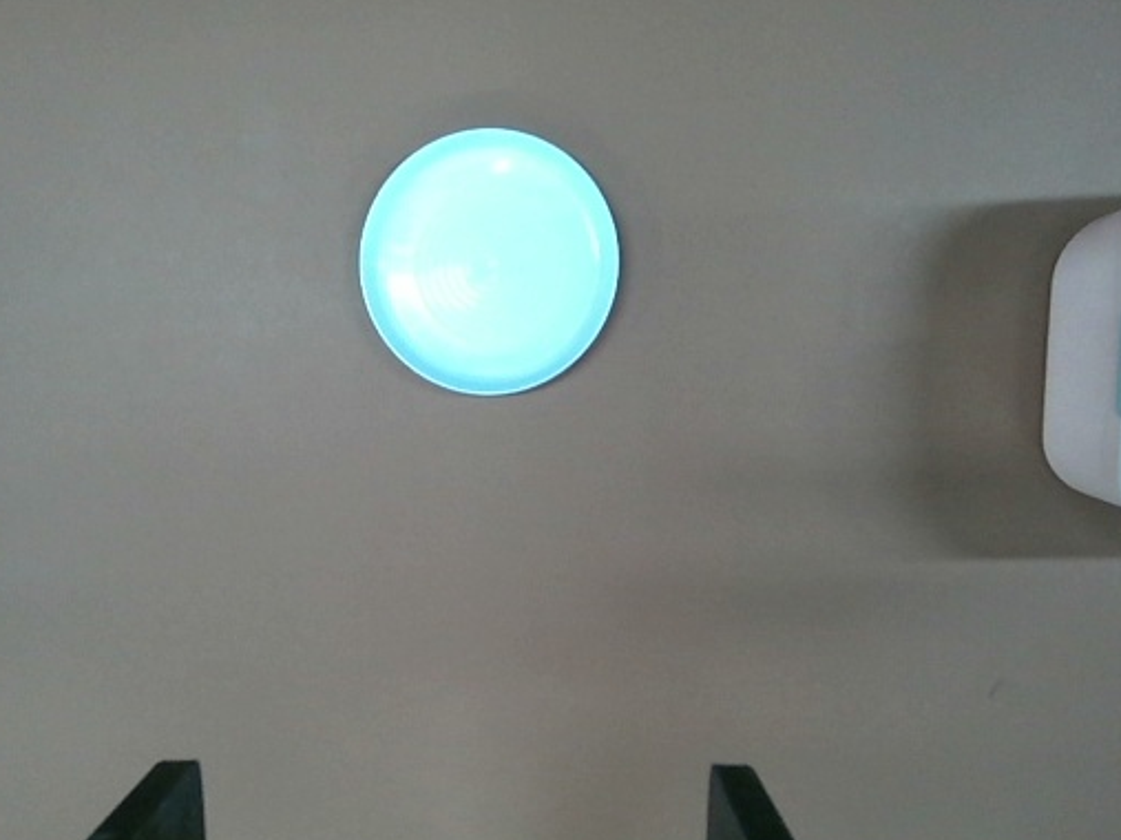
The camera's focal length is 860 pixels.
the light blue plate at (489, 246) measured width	7.2 inches.
